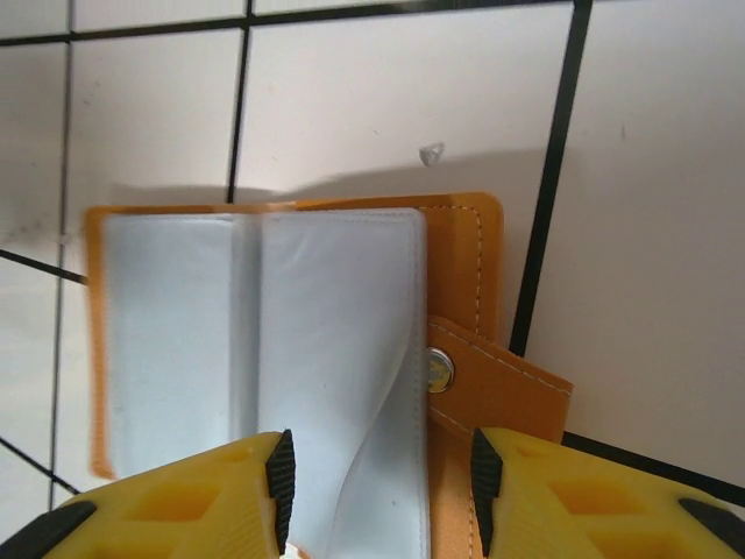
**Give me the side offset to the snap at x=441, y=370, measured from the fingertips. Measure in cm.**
1.2 centimetres to the right

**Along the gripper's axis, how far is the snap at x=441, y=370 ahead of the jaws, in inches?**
about 0.4 inches

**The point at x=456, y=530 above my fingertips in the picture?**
no

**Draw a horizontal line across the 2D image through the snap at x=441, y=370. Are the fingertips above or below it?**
below

